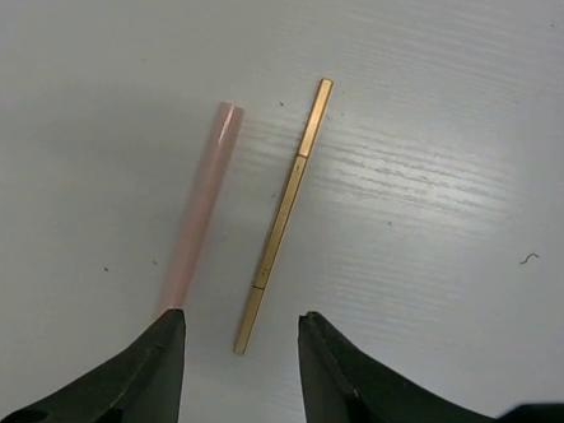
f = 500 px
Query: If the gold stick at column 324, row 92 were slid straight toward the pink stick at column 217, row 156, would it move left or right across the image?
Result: Left.
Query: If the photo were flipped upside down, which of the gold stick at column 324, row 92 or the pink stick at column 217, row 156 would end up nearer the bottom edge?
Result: The gold stick.
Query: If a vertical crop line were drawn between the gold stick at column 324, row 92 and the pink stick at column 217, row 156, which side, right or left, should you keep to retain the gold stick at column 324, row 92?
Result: Right.
